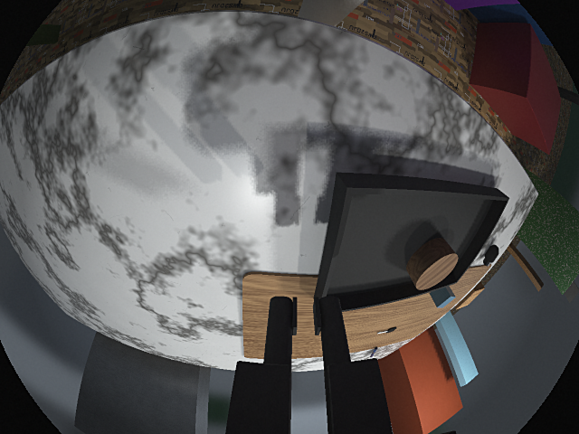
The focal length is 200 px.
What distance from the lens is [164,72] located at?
0.071 m

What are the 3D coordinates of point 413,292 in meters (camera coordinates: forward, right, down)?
(0.186, 0.146, 0.089)

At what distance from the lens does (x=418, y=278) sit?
15.0cm

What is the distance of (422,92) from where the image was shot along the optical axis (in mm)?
86

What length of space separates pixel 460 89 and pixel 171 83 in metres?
1.404

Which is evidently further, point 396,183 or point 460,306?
point 460,306

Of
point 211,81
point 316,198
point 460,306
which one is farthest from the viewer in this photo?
point 460,306

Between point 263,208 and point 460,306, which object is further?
point 460,306

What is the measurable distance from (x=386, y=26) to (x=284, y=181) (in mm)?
1053

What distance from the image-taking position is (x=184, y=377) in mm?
625

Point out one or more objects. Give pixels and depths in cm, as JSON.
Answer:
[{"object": "plug", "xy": [490, 255], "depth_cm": 18.9}, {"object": "cube", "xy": [442, 297], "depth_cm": 20.9}, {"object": "cylinder", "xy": [431, 263], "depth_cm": 14.0}, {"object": "tray", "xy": [399, 233], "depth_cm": 14.4}]

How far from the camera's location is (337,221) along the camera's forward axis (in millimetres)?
114

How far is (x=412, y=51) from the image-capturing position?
580 millimetres

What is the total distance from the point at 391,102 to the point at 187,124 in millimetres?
119

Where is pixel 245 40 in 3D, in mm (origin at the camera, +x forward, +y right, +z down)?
(68, -22, -89)

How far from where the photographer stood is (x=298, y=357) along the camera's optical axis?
1.140 feet

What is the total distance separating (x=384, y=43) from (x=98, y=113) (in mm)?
1054

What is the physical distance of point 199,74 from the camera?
76 millimetres
